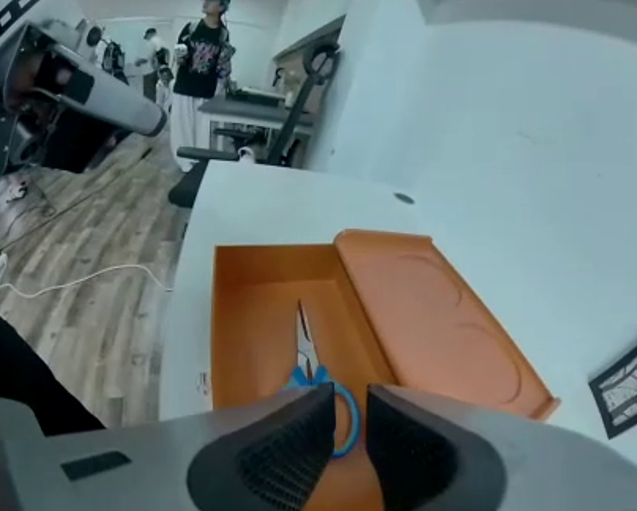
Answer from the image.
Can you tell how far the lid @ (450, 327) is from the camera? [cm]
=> 21.6cm
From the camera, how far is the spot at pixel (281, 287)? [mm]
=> 303mm
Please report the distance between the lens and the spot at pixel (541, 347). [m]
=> 0.340m
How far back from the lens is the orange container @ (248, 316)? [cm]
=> 26.2cm
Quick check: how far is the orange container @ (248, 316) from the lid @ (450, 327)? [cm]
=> 21.9cm
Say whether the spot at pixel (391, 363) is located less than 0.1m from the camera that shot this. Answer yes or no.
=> No
